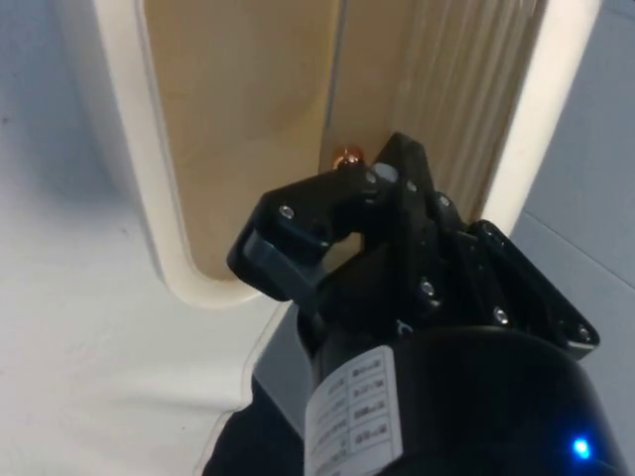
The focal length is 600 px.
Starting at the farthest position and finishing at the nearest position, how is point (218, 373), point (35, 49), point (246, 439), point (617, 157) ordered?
point (246, 439) → point (617, 157) → point (218, 373) → point (35, 49)

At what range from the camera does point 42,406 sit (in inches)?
23.25

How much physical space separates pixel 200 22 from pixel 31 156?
15.1cm

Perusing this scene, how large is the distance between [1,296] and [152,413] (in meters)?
0.291

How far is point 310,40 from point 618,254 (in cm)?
99.7

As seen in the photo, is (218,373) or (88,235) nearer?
(88,235)

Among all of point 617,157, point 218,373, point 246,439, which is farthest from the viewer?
point 246,439

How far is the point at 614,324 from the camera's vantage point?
132.1 centimetres

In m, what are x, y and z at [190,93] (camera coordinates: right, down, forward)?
(-0.098, -0.118, 0.460)

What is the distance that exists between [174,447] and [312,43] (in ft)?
1.855

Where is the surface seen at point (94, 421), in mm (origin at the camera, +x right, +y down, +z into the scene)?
(-244, 188, 660)

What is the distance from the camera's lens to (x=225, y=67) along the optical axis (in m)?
0.464

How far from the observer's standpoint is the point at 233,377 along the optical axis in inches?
30.67

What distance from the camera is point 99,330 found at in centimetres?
57.6

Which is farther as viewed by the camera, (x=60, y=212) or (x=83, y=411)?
(x=83, y=411)

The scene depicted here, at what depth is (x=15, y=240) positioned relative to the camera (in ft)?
1.501

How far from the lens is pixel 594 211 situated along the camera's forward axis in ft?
4.105

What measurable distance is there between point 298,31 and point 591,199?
956 mm

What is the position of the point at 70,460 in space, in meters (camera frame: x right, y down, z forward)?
(-0.276, 0.235, 0.675)

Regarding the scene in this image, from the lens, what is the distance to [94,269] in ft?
1.723

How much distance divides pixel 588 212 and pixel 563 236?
97 mm

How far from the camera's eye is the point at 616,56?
3.566 ft

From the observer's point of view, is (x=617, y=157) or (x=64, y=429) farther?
(x=617, y=157)
